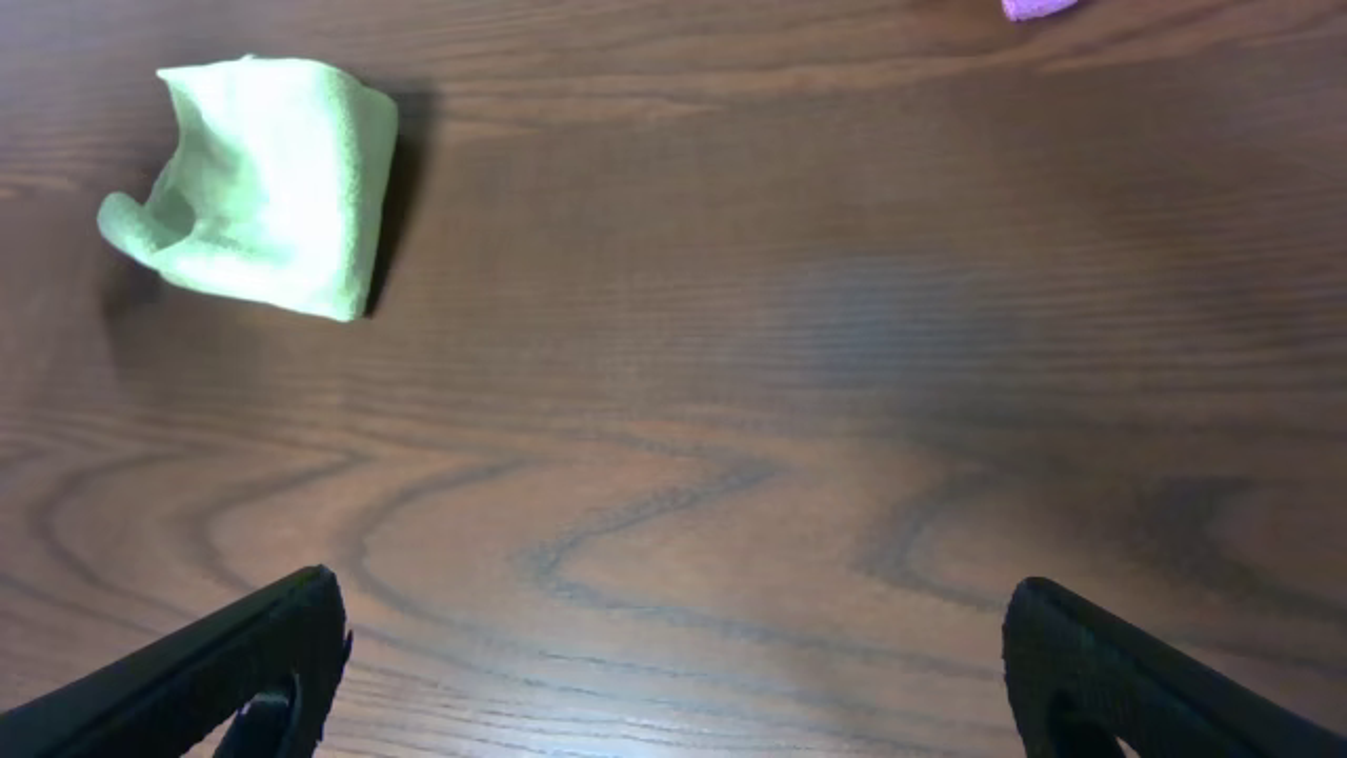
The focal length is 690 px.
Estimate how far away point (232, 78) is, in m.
0.34
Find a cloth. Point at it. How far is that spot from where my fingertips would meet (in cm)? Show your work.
Where the fingertips would meet: pixel (666, 627), depth ≈ 9.5 cm
Cloth: pixel (255, 224), depth ≈ 35.8 cm
Forward = object depth - fingertip depth = 35.8 - 9.5 = 26.3 cm
Right of the fingertips ≈ -21.7 cm
Down from the fingertips ≈ -11.5 cm
Distance = sqrt(forward^2 + right^2 + down^2) = sqrt(26.3^2 + (-21.7)^2 + (-11.5)^2) = 36.0 cm
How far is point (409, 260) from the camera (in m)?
0.36
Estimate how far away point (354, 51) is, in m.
0.43
